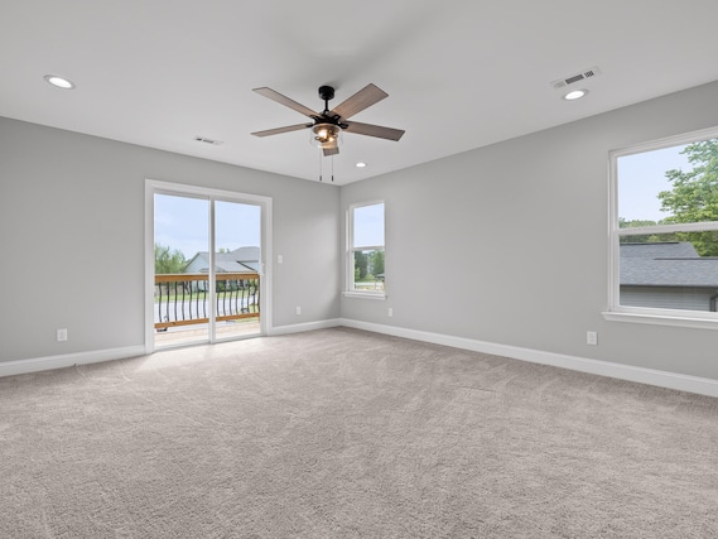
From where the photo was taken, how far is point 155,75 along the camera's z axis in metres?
2.72

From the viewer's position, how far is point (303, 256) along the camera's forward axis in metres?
5.86

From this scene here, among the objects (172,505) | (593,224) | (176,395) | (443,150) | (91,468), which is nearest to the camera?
(172,505)

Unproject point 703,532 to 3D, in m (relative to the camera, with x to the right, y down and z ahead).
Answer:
(1.39, 1.06, 1.49)

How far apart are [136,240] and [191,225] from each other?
0.74 meters

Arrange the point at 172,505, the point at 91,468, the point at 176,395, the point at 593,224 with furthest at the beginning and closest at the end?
1. the point at 593,224
2. the point at 176,395
3. the point at 91,468
4. the point at 172,505

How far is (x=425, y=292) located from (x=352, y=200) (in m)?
2.11

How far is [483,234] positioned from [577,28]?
2426 mm

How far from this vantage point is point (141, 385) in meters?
3.22

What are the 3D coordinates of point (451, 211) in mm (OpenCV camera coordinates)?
(1202, -759, 4766)

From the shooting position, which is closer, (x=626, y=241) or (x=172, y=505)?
(x=172, y=505)

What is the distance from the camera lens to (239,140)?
13.5 ft

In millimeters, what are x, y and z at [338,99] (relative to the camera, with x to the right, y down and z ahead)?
(-172, -1444, 3076)

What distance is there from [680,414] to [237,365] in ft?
12.5

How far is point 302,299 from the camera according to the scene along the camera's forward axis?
5853 millimetres

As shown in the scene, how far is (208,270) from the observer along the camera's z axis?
4.99 m

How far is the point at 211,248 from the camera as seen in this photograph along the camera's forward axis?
4991 millimetres

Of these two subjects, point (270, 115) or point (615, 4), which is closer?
point (615, 4)

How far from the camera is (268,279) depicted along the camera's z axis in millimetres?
5463

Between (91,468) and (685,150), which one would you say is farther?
(685,150)

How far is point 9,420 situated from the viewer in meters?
2.46

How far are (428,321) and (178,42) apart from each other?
13.4ft

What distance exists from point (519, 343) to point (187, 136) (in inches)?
171
